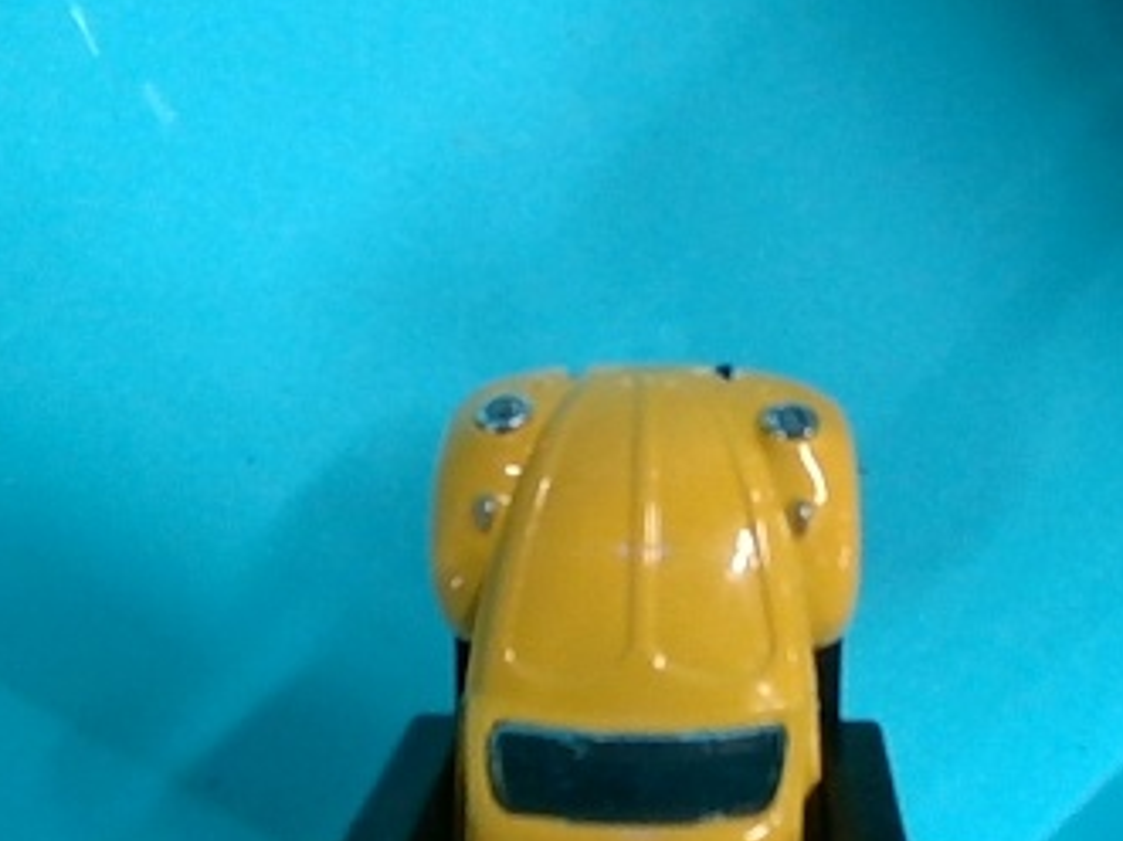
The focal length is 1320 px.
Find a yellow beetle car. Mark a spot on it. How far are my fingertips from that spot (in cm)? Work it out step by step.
Where the fingertips would meet: at (651, 795), depth ≈ 16.4 cm
Yellow beetle car: at (642, 547), depth ≈ 13.8 cm
Ahead = object depth - fingertip depth = 13.8 - 16.4 = -2.6 cm
Right of the fingertips ≈ 0.1 cm
Down from the fingertips ≈ -3.6 cm
Distance = sqrt(ahead^2 + right^2 + down^2) = sqrt((-2.6)^2 + 0.1^2 + (-3.6)^2) = 4.4 cm
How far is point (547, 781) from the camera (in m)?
0.126
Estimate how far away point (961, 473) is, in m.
0.246
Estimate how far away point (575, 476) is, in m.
0.143
